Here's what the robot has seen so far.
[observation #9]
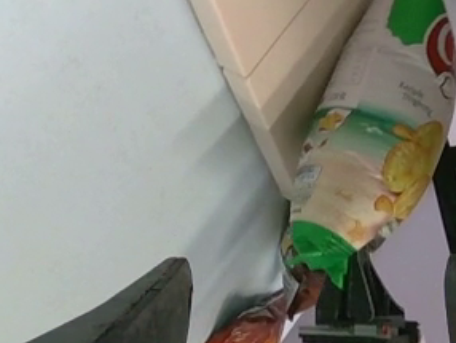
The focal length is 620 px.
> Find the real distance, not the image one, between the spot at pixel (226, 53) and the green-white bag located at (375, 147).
Around 13.5 centimetres.
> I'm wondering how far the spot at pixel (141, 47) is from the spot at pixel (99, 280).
roughly 17.6 centimetres
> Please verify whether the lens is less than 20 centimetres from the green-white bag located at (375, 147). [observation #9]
Nope
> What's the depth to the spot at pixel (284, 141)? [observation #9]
The spot at pixel (284, 141) sits about 51.7 centimetres away.
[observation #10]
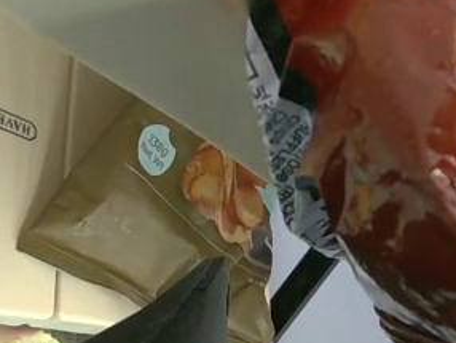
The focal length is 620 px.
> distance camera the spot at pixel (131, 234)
Maybe 32.9 centimetres.
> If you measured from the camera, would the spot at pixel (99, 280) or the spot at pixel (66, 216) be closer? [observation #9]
Looks like the spot at pixel (66, 216).
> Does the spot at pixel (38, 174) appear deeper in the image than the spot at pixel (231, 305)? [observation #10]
Nope
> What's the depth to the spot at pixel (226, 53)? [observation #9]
Approximately 40.1 centimetres.
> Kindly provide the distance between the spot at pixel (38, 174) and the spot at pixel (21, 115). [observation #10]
Around 2.9 centimetres, point to point.
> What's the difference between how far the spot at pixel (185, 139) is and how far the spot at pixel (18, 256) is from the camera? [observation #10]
Around 4.7 centimetres deeper.
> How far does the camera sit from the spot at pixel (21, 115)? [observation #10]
Roughly 31.8 centimetres from the viewpoint.
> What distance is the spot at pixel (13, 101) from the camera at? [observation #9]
Depth: 32.0 centimetres.
